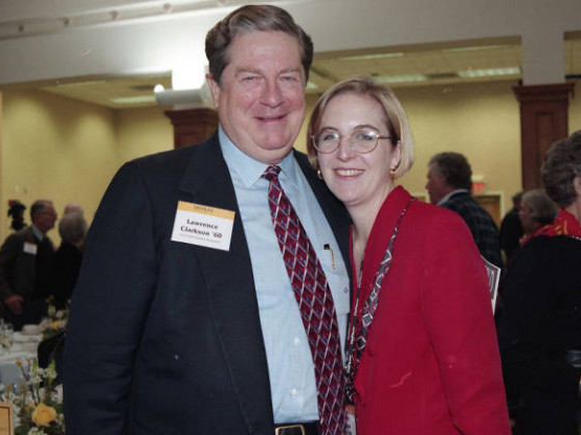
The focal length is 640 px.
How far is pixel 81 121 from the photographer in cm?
1383

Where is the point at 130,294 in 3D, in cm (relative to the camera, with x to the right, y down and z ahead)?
(-36, 17, 143)

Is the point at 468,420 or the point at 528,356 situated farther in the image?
the point at 528,356

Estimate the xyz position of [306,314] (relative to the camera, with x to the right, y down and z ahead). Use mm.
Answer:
(38, 233, 1548)

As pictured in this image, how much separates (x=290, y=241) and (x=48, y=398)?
1.13m

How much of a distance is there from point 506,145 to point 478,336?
12543 millimetres

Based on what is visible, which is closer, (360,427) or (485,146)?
(360,427)

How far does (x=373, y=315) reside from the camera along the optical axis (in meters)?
1.46

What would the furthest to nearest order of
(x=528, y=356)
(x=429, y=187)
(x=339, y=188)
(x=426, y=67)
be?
(x=426, y=67) > (x=429, y=187) > (x=528, y=356) > (x=339, y=188)

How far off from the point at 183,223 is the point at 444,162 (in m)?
3.65

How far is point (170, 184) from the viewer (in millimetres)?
1529

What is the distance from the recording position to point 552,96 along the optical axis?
23.3 ft

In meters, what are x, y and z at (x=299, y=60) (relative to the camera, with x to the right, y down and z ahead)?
(0.03, -0.43, 1.75)

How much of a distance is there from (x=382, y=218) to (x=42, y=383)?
1.71m

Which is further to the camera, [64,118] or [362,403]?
[64,118]

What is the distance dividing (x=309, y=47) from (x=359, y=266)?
630 millimetres

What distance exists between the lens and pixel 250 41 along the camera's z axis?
66.2 inches

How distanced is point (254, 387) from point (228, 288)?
0.75 feet

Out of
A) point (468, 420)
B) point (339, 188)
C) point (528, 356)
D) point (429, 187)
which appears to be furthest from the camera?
point (429, 187)

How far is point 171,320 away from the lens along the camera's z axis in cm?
145

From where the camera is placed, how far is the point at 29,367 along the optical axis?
2.60m

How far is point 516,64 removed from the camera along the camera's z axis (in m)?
11.4

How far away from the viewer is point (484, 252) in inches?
172
